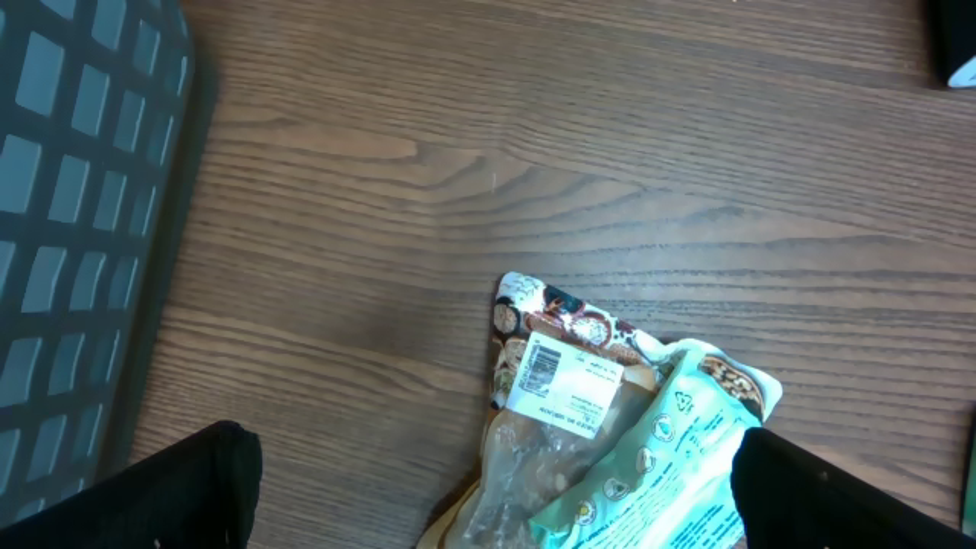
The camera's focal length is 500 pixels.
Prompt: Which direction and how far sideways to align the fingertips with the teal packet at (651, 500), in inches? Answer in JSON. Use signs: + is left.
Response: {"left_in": -2.9}

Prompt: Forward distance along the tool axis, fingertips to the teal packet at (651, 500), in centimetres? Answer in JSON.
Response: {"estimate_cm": 8.4}

